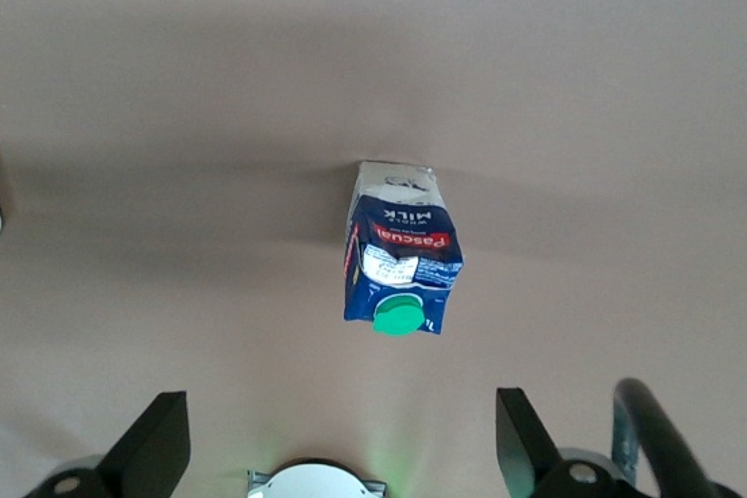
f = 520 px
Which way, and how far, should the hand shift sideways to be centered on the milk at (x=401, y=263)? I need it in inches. Right by 1.1 in.
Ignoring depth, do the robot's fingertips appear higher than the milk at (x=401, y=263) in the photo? No.
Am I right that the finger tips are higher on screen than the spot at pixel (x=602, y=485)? Yes.
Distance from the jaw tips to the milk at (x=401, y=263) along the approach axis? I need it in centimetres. 16.8 cm.
